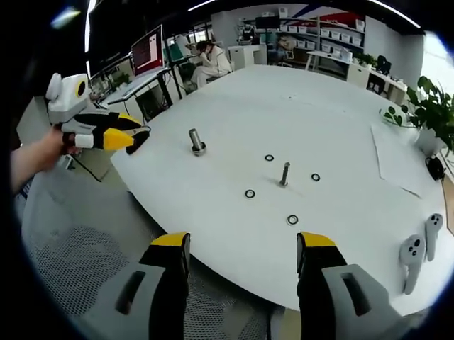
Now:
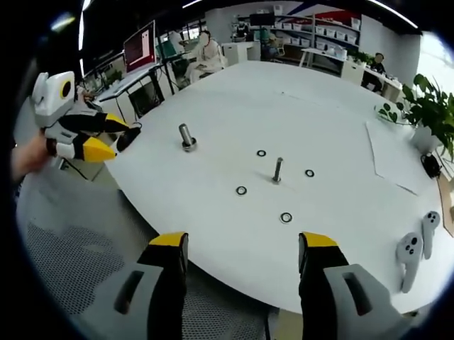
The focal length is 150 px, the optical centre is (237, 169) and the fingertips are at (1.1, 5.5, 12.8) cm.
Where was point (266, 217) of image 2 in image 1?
[273, 219]
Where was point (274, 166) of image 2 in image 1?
[281, 170]
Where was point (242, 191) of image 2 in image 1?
[251, 194]
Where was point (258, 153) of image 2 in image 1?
[266, 157]
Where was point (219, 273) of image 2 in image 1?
[226, 272]
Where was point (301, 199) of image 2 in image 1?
[308, 202]
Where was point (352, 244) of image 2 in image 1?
[355, 246]
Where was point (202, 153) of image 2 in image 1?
[211, 157]
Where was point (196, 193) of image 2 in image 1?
[205, 195]
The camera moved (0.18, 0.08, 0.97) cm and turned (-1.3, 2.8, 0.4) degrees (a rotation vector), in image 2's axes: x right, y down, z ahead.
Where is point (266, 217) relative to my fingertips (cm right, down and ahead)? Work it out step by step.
Match in image 1: (273, 219)
Lens distortion: small
Without the rotation = (273, 219) rotated by (1.3, -2.8, -0.4) degrees = (265, 215)
Shift in y = 215 − 217 = -2 px, too small to triangulate
Estimated depth ≈ 23.1 cm
Right of the camera ≈ 4.7 cm
Down from the camera ≈ 7.8 cm
From the fingertips = (right, down, depth) − fingertips = (4.7, 7.8, 23.1) − (1.1, 5.5, 12.8) = (3.6, 2.3, 10.3) cm
If I closed now, would that point be between the fingertips? no
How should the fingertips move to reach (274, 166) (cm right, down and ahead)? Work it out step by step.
Match in image 1: (281, 170)
Lens distortion: small
Without the rotation = (281, 170) rotated by (1.3, -2.8, -0.4) degrees = (273, 166)
Shift in x = 273 − 274 = -1 px, too small to triangulate
Estimated depth ≈ 29.4 cm
Right of the camera = (x − centre x) × depth / focal length = (274 − 237) × 29.4 / 150 = 7.3 cm
Down from the camera = (y − centre y) × depth / focal length = (166 − 169) × 29.4 / 150 = -0.6 cm
From the fingertips = (right, down, depth) − fingertips = (7.3, -0.6, 29.4) − (1.1, 5.5, 12.8) = (6.2, -6.1, 16.6) cm
If I closed now, would that point be between the fingertips? no
